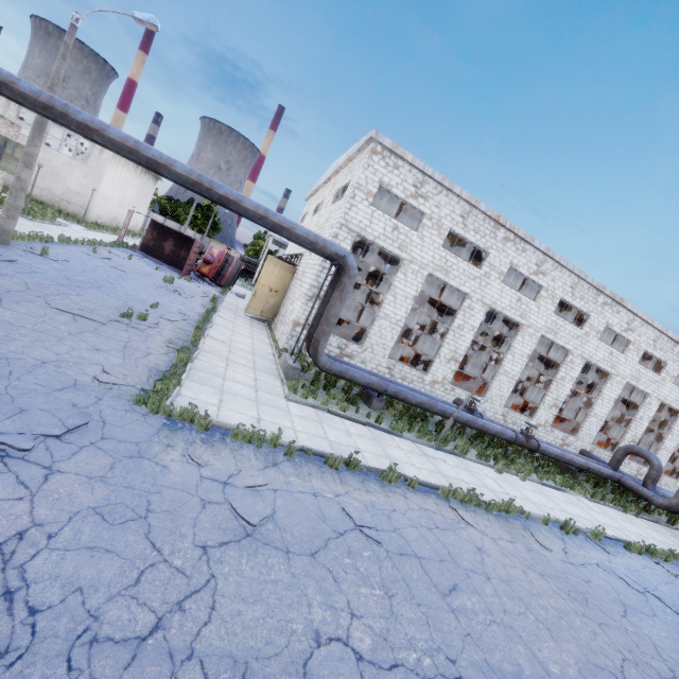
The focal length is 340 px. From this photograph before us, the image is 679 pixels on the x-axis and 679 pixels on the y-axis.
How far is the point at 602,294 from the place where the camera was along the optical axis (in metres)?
21.8

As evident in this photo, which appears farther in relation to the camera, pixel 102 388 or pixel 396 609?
pixel 102 388

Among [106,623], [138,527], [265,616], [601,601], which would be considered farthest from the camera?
[601,601]

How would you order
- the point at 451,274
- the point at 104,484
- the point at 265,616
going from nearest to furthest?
the point at 265,616 < the point at 104,484 < the point at 451,274

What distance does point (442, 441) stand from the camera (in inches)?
528

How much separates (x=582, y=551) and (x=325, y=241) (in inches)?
489

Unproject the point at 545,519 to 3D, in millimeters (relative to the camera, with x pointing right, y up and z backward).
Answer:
(6301, -5491, -10367)

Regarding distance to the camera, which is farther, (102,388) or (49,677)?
(102,388)

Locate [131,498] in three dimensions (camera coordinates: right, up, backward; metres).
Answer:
(-2.80, -2.13, -4.56)

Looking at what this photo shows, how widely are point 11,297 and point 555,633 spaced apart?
14117 mm

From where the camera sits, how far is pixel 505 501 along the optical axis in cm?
992

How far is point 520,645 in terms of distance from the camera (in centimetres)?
514

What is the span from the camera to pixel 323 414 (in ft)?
36.2

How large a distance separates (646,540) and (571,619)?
447 inches

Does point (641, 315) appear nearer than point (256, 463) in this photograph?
No

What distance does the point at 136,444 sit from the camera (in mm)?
5641

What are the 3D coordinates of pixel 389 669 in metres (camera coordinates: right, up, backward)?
(0.58, -3.78, -3.88)

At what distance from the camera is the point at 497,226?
61.4ft

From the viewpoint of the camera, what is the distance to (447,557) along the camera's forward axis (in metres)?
6.48

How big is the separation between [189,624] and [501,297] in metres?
20.5

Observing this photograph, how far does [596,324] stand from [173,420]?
2554 cm

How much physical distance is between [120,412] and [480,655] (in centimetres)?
687

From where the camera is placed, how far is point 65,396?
6012 mm
